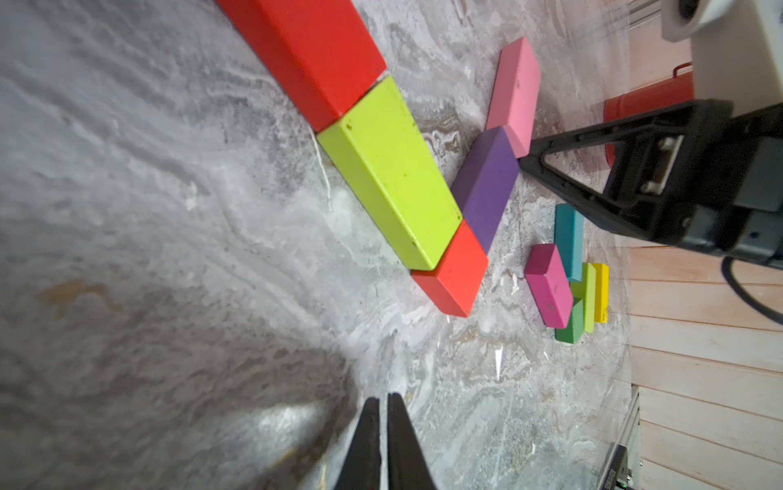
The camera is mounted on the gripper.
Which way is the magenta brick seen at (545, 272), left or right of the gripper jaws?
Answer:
right
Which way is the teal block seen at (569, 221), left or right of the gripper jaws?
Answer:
right
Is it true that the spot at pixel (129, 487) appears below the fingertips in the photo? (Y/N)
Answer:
Y
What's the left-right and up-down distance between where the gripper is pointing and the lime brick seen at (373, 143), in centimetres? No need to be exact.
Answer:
0 centimetres to the left; 8 centimetres up
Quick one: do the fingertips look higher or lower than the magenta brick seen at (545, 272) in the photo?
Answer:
lower
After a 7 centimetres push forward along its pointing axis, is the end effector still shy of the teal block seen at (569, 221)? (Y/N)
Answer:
Y
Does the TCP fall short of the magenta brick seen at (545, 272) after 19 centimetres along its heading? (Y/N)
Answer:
N
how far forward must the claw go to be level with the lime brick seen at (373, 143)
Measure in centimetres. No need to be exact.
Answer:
3 centimetres
